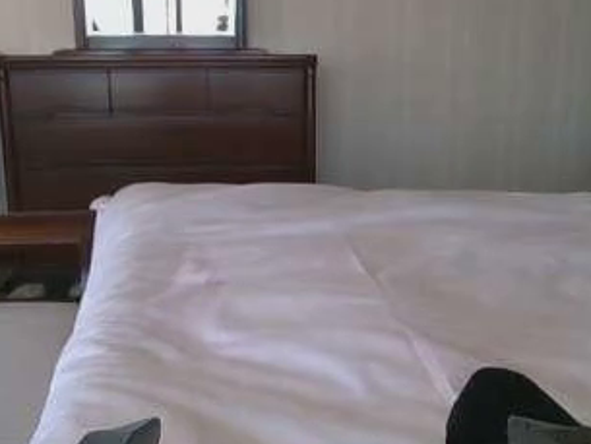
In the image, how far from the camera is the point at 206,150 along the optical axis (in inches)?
113.34

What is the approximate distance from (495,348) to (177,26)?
111.13 inches

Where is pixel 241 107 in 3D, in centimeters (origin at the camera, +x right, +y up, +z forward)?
(-20.1, 42.3, 287.0)

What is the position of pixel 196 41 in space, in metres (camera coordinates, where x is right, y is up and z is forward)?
(-0.412, 0.750, 3.231)

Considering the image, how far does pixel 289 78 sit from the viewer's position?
287.7 centimetres

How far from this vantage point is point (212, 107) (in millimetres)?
2854

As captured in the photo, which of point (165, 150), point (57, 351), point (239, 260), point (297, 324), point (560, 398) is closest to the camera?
point (560, 398)

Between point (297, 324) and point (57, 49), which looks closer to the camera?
point (297, 324)

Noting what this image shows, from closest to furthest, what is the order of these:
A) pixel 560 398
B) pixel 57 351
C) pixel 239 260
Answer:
1. pixel 560 398
2. pixel 239 260
3. pixel 57 351

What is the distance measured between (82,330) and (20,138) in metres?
2.208

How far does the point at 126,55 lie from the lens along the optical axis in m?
2.805

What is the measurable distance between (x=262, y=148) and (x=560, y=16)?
5.132 ft

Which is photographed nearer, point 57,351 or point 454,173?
point 57,351

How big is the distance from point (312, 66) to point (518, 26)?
112.4 centimetres

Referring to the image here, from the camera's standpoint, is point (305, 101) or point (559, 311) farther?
point (305, 101)

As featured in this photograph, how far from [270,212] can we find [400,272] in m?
0.350

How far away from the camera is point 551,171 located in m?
3.603

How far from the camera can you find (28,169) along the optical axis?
2.807 meters

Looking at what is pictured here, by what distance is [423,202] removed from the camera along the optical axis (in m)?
1.260

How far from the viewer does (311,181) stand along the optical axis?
2.982 meters

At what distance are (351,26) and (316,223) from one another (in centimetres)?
243.2

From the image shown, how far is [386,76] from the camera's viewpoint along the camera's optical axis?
3.414 metres

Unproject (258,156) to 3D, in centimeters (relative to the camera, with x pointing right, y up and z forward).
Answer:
(-13.9, 24.7, 291.3)
